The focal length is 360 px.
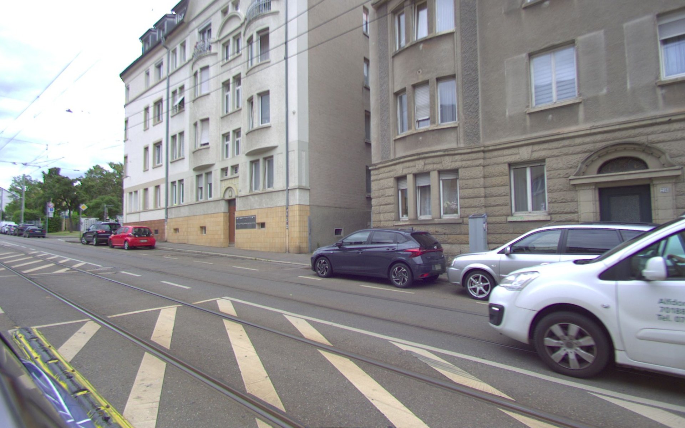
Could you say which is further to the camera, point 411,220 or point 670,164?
point 411,220

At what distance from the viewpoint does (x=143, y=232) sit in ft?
71.6

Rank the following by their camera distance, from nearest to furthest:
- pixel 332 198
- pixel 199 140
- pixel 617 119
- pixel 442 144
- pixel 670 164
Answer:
pixel 670 164, pixel 617 119, pixel 442 144, pixel 332 198, pixel 199 140

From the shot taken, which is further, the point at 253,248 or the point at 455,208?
the point at 253,248

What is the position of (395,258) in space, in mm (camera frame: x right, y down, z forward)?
(1447, 1111, 8906)

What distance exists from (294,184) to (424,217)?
6.94 metres

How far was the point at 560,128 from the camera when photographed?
33.7 feet

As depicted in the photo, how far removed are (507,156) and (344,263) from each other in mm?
6122

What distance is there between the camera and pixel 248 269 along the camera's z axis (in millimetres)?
11290

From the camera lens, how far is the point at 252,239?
62.4ft

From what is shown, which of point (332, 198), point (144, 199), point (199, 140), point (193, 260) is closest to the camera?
point (193, 260)

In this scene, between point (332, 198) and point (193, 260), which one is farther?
point (332, 198)

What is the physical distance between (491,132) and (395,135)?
3.48 metres

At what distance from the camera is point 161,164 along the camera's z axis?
2707 centimetres

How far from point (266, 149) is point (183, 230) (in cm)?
989

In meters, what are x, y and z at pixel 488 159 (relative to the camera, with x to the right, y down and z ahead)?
(4.91, -1.66, 11.52)

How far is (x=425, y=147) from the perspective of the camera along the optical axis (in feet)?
41.3

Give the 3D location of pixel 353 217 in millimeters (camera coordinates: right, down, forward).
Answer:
(901, 262, 19983)

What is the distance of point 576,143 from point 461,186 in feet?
10.9

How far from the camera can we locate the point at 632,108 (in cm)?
926

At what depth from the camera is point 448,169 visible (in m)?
12.3

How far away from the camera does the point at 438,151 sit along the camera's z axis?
12183 mm

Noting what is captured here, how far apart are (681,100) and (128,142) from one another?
35.9 metres
